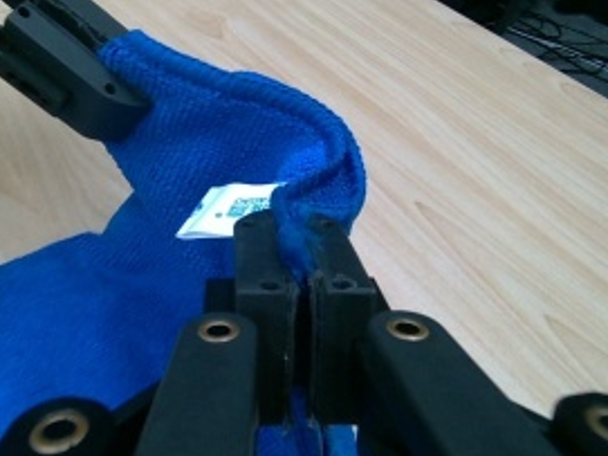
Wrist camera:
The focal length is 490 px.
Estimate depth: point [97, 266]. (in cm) approximately 19.2 centimeters
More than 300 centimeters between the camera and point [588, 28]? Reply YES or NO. NO
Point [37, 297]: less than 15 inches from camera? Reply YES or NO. YES
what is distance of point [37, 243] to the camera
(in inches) approximately 7.9 inches
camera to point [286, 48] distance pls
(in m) approximately 0.324 meters
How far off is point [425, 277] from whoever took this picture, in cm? approximately 22.7 centimeters
